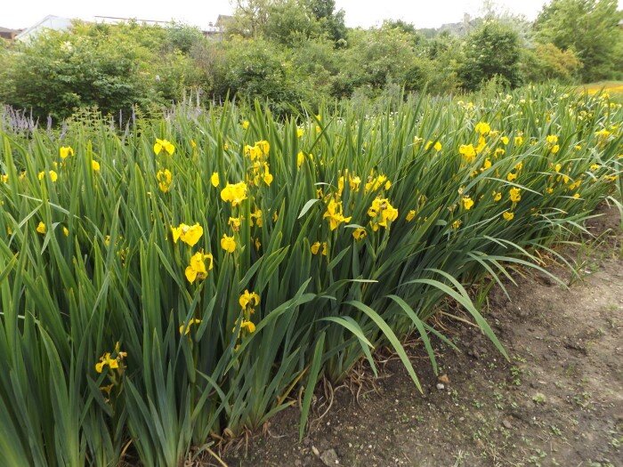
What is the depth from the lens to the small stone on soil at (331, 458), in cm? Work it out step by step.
Edge pixels: (319, 457), (338, 457)
Actual span across the line of sight: about 5.0 cm
Span in the image = 338 - 319 = 19 px
Focal length: about 410 px
Depth = focal length * actual span / span in the image = 410 * 5.0 / 19 = 107.9 cm
